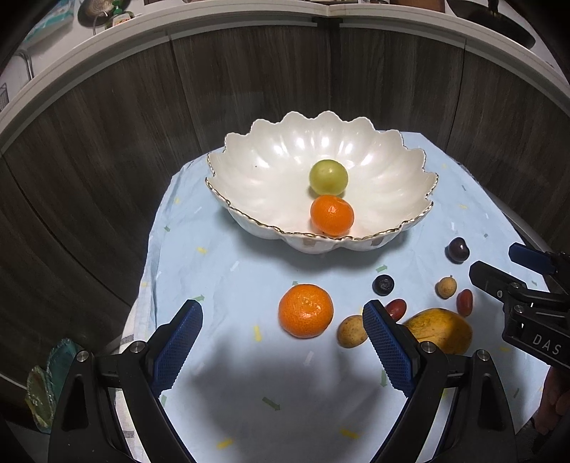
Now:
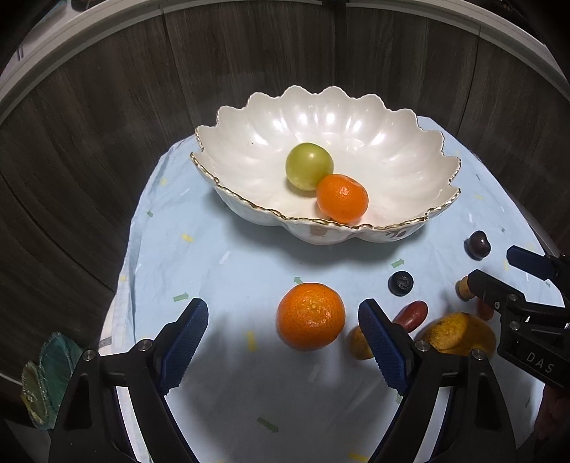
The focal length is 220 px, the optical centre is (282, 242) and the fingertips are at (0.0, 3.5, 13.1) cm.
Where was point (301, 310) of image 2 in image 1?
[296, 304]
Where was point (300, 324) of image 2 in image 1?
[296, 315]
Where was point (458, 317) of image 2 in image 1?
[433, 311]
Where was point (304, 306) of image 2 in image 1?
[298, 301]
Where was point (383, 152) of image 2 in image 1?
[371, 171]
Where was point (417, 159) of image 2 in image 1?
[400, 177]
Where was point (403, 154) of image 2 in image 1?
[389, 173]
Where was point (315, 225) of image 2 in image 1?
[306, 238]
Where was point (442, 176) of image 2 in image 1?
[420, 191]
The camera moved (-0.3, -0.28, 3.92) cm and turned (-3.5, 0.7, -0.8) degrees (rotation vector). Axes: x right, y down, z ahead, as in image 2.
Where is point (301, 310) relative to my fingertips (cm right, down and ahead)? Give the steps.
Match in image 1: (296, 304)
Lens distortion: small
Without the rotation = (296, 304) rotated by (3.5, -0.7, 0.8) degrees = (292, 290)
Parallax in y = 290 - 310 = -20 px
Pixels from centre = 290 - 242 = 48 px
Depth = (focal length * move down - pixels from centre * move ahead) / parallax = (220 * (-0.28) - 48 * 3.92) / (-20) = (-61.6 - 188.16) / (-20) = -249.76 / (-20) = 12.5 cm
Right of the camera = (x - centre x) * depth / focal length = (301 - 282) * 12.5 / 220 = 1.1 cm
Down from the camera = (y - centre y) * depth / focal length = (310 - 242) * 12.5 / 220 = 3.9 cm
From the fingertips = (right, down, depth) - fingertips = (1.1, 3.9, 12.5) - (0.0, 3.5, 13.1) = (1.1, 0.4, -0.6) cm
Is that point where the fingertips would close? yes
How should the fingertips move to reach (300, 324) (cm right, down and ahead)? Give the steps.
Match in image 1: (296, 315)
Lens distortion: small
Without the rotation = (296, 315) rotated by (3.5, -0.7, 0.8) degrees = (292, 300)
Parallax in y = 300 - 324 = -24 px
Pixels from centre = 300 - 242 = 58 px
Depth = (focal length * move down - pixels from centre * move ahead) / parallax = (220 * (-0.28) - 58 * 3.92) / (-24) = (-61.6 - 227.36) / (-24) = -288.96 / (-24) = 12.0 cm
Right of the camera: about 1.0 cm
Down from the camera: about 4.8 cm
From the fingertips = (right, down, depth) - fingertips = (1.0, 4.8, 12.0) - (0.0, 3.5, 13.1) = (1.0, 1.3, -1.1) cm
Is that point where the fingertips would close? yes
